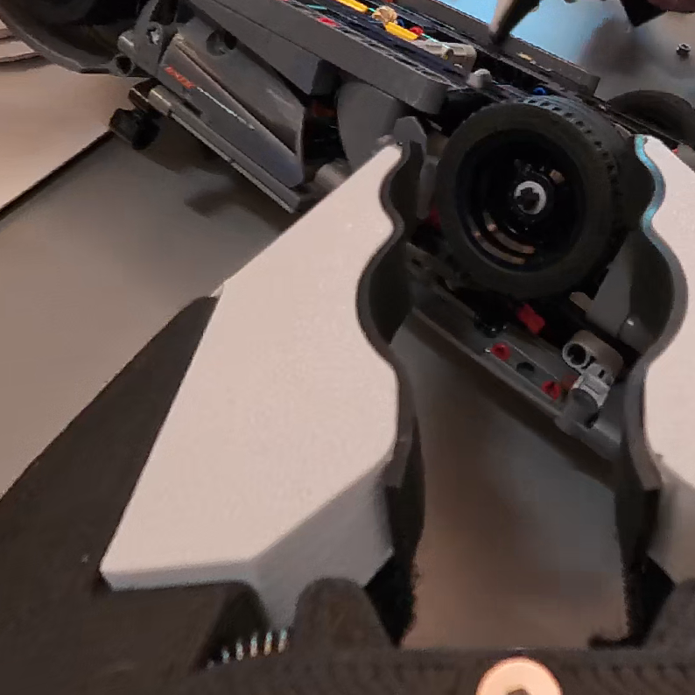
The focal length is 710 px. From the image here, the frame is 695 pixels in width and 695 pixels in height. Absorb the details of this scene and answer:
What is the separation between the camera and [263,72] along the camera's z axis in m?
0.181

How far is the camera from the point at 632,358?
147 millimetres

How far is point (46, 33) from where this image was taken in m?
0.216

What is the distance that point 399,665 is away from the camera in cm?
5.7

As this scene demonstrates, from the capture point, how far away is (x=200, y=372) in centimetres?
8.9
